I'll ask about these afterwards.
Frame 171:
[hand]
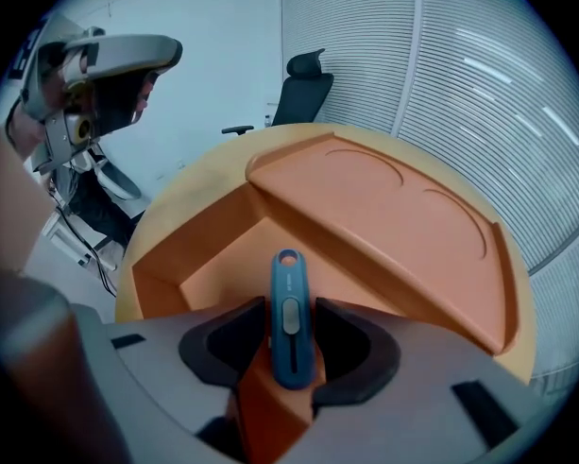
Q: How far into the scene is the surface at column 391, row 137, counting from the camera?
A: Approx. 18.7 inches
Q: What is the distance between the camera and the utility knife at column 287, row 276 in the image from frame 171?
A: Approx. 4.1 inches
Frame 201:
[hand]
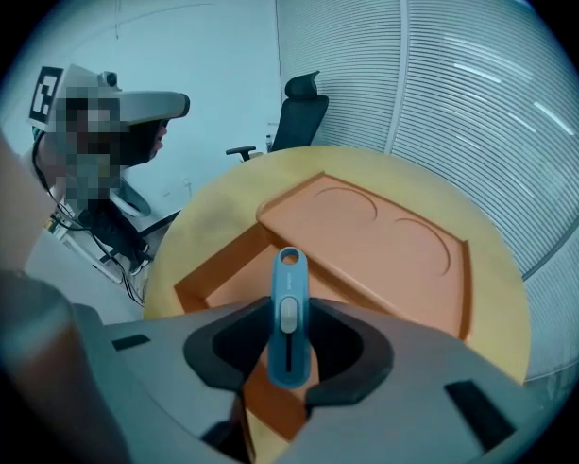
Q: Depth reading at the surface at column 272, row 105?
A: Approx. 46.9 inches
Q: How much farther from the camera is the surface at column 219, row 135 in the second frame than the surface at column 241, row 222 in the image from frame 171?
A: 42.6 inches
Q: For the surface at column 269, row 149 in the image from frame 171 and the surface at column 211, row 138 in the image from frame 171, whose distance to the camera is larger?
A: The surface at column 211, row 138 in the image from frame 171
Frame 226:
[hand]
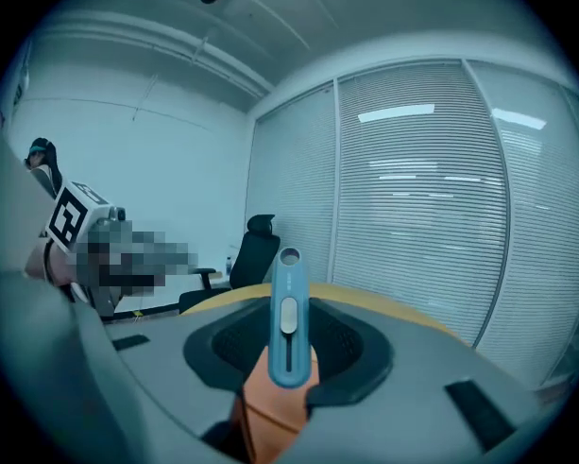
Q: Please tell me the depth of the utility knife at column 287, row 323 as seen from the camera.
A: Approx. 3.6 inches
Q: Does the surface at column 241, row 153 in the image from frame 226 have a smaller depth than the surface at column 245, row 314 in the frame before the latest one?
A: No
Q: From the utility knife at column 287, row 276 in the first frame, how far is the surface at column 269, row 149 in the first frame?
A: Approx. 4.5 inches
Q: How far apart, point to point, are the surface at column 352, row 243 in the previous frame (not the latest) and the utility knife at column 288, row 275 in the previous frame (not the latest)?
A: Approx. 3.1 inches
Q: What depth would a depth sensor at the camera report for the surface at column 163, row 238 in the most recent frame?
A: Approx. 47.6 inches
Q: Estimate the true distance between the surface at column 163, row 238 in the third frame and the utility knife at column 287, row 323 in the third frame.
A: Approx. 67.3 inches
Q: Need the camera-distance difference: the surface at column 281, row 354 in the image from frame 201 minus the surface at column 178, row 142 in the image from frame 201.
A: Approx. -37.7 inches
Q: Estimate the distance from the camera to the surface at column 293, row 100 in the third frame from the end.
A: Approx. 29.0 inches
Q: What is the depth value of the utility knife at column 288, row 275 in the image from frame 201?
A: Approx. 4.2 inches
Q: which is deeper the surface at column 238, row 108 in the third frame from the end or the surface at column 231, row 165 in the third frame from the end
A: The surface at column 238, row 108 in the third frame from the end
